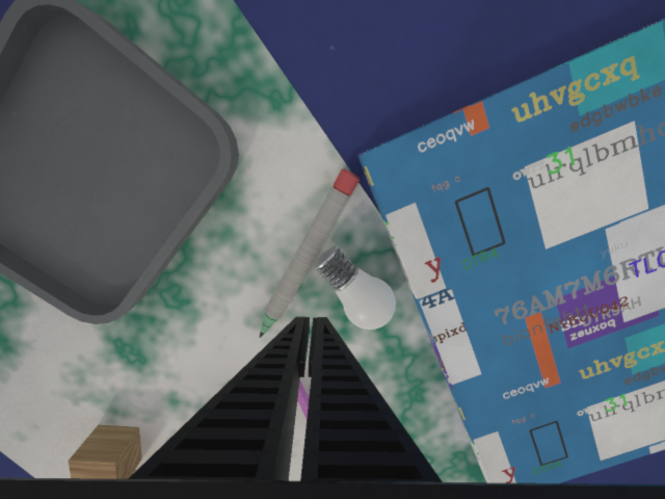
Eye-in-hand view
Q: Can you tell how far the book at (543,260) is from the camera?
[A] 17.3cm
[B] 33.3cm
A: A
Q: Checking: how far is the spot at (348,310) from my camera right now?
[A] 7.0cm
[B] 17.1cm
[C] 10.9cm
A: B
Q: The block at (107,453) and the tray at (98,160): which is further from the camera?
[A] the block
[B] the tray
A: A
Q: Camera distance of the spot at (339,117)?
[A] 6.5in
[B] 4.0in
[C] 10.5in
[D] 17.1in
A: A
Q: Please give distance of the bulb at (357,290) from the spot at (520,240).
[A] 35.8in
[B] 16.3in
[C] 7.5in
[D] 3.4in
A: D
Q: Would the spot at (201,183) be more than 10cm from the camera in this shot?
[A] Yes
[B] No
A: A
